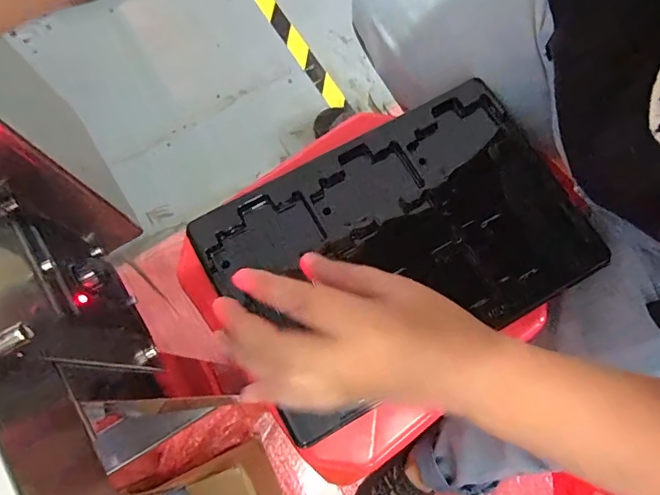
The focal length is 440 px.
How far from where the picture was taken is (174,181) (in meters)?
1.030

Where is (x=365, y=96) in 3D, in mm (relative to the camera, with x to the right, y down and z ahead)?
(88, -361, 1086)

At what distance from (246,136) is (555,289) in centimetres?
84.6

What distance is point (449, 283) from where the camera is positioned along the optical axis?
1.321ft

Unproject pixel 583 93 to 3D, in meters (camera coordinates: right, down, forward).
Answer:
(0.167, -0.101, 0.288)

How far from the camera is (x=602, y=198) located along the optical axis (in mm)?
294

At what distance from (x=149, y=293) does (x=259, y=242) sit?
1.735 feet

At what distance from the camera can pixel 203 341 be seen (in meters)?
0.869

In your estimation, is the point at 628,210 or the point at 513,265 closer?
the point at 628,210

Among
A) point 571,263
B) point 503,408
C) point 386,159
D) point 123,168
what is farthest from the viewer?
point 123,168

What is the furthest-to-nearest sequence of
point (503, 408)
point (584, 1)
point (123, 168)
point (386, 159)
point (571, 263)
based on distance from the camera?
point (123, 168) > point (386, 159) > point (571, 263) > point (584, 1) > point (503, 408)

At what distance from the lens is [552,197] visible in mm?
411

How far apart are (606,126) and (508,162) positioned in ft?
0.463

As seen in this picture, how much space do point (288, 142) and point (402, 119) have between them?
2.086 feet

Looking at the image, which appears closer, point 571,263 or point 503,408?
point 503,408

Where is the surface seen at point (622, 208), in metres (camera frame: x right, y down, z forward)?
(0.196, -0.026, 0.285)

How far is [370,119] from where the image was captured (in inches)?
19.52

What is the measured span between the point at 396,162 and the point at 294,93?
0.697 meters

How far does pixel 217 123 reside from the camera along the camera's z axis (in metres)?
1.048

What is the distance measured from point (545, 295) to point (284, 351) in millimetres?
275

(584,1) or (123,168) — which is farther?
(123,168)

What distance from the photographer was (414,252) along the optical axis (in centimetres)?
41.9

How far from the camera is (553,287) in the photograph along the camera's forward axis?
387 mm
